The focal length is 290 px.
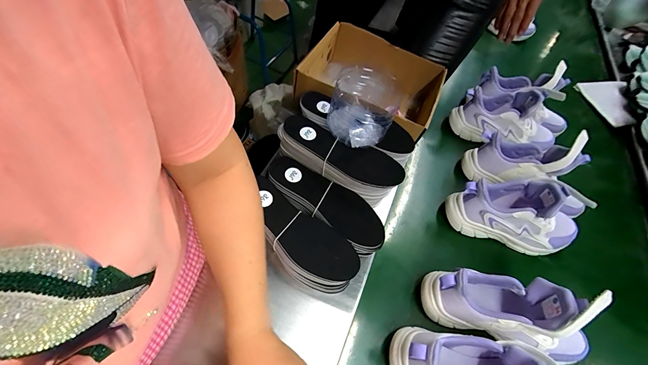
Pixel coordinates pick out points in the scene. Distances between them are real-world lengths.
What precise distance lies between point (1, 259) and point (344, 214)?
0.36 metres

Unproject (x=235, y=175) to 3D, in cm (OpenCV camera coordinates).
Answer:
(-9.3, -0.7, 30.4)

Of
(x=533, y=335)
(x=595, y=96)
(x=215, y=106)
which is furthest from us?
(x=595, y=96)

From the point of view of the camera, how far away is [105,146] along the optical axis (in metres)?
0.15

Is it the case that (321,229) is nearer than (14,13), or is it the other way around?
(14,13)

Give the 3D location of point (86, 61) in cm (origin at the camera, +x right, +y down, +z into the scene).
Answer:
(-11.7, -5.9, 14.2)

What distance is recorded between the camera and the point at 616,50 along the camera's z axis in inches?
39.05

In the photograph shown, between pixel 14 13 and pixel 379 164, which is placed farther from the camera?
pixel 379 164

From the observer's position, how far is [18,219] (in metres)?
0.13

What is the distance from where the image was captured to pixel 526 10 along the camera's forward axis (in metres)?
0.66

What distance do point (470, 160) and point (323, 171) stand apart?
1.145ft

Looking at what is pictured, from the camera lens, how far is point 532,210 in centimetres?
48.4

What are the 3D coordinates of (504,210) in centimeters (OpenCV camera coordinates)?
(30.9, 4.9, 49.5)

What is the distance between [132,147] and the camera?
172 millimetres

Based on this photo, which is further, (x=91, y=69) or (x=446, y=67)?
(x=446, y=67)

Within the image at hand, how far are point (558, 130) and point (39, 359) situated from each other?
0.95 meters

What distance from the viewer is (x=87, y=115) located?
14.5 cm

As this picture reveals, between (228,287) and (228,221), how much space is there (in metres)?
0.06

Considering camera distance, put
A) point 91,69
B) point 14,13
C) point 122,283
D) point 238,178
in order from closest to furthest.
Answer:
point 14,13
point 91,69
point 122,283
point 238,178

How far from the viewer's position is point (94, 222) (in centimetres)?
15.4

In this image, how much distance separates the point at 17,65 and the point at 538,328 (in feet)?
1.72

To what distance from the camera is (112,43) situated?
151 millimetres

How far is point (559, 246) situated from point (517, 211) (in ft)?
0.47
